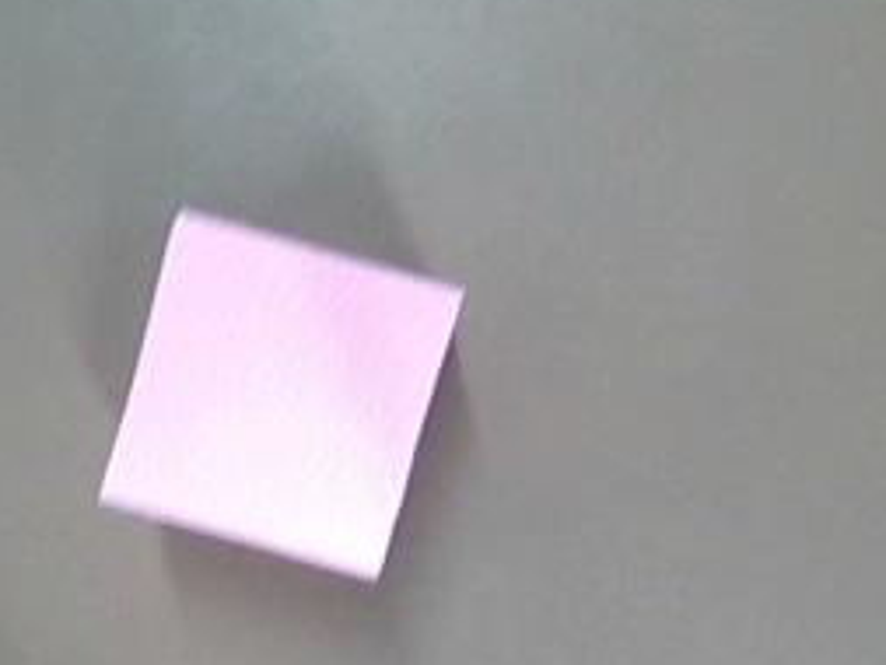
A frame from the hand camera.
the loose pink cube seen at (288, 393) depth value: 0.27 meters.
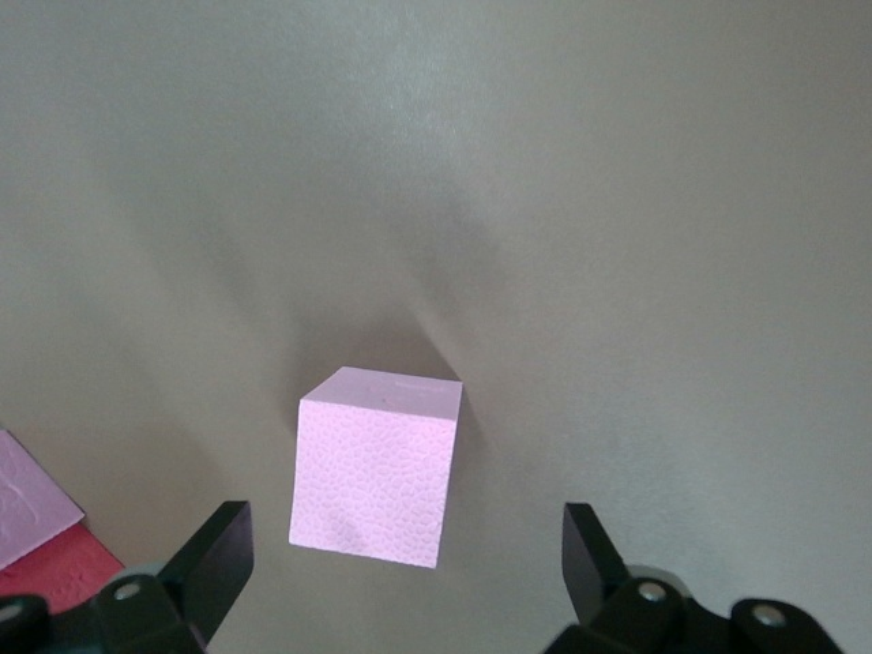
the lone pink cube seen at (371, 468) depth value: 0.20 meters.
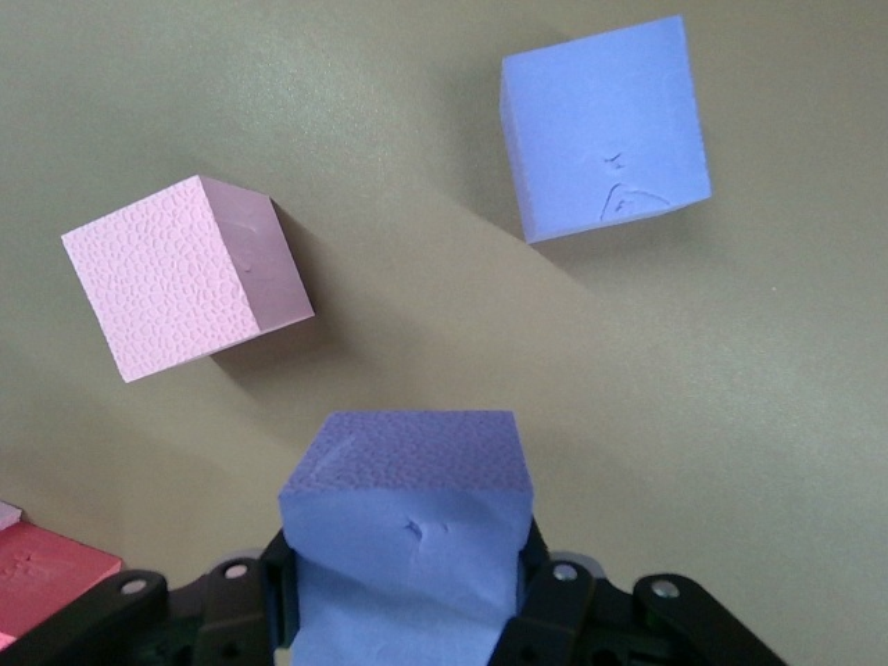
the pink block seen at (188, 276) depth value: 0.20 meters.
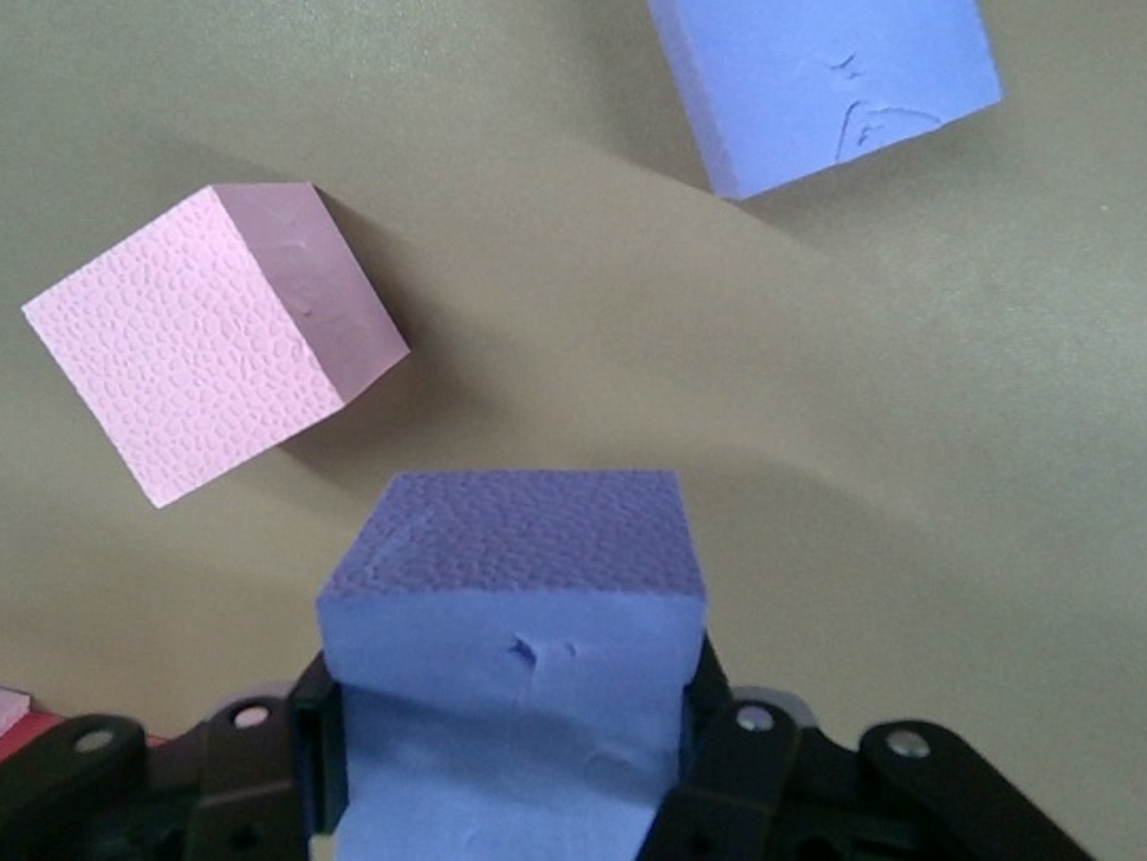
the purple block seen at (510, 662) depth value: 0.12 meters.
